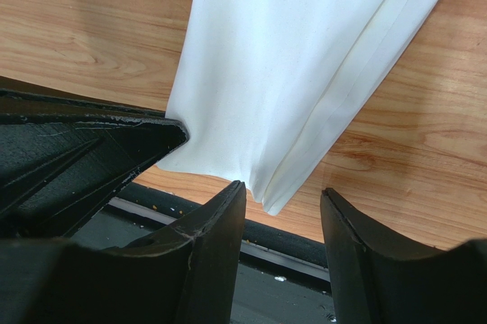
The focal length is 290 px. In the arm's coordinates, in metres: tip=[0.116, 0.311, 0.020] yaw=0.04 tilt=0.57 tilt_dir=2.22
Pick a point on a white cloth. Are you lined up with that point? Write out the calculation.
White cloth: pixel (287, 60)
Where the gripper would land: (285, 191)
Error right in the picture ≈ 0.002 m
Error up in the picture ≈ 0.066 m
Picture right, in the arm's axes = (cos(yaw), sin(yaw)) = (cos(0.04), sin(0.04)) = (0.999, 0.040)
Picture up, in the arm's axes = (-sin(yaw), cos(yaw)) = (-0.040, 0.999)
Move = error right * picture right + error up * picture up = 0.002 * (0.999, 0.040) + 0.066 * (-0.040, 0.999) = (-0.001, 0.066) m
New position = tip + move = (0.116, 0.311) + (-0.001, 0.066) = (0.115, 0.377) m
Length of the move = sqrt((-0.001)^2 + 0.066^2) = 0.066 m
Lined up (within 0.02 m)? 0.066 >= 0.02, so no
